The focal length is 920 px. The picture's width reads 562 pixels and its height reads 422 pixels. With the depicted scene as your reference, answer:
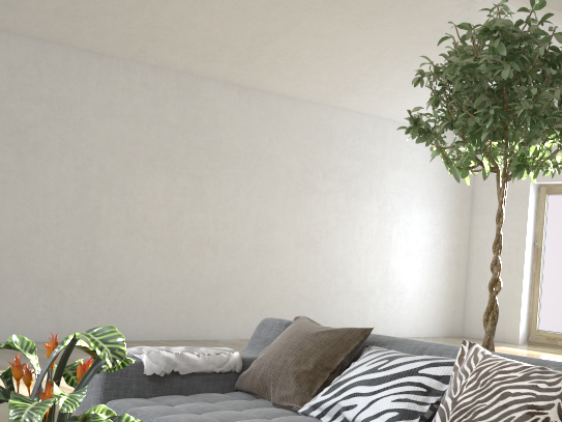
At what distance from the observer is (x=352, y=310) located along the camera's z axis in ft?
37.1

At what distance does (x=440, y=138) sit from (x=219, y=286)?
6.59 m

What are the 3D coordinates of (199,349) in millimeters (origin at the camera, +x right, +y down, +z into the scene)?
(-323, 554, 3709)

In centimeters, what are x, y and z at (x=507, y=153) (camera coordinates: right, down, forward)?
(87, -22, 350)

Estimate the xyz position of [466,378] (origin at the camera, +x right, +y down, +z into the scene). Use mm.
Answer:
(540, 491, 2629)

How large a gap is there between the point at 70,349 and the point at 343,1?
7562 mm

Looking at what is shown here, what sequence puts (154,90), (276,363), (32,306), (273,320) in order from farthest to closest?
1. (154,90)
2. (32,306)
3. (273,320)
4. (276,363)

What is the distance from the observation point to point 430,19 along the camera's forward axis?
373 inches

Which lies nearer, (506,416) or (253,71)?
(506,416)

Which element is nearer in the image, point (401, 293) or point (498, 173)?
point (498, 173)

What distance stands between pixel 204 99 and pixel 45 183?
1963mm

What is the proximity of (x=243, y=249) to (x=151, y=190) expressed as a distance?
1290 millimetres

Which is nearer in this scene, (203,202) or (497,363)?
(497,363)

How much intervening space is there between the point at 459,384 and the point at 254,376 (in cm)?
113

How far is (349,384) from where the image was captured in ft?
10.1

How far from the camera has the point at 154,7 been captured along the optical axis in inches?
341

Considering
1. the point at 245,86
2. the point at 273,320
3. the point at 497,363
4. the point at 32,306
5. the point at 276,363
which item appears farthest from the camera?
the point at 245,86

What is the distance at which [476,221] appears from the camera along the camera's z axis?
12.6m

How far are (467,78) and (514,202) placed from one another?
9075 millimetres

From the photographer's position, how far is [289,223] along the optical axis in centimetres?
1069

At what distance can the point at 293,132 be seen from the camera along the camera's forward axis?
10719mm

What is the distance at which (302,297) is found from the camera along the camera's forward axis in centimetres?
1082

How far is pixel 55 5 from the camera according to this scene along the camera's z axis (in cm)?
844
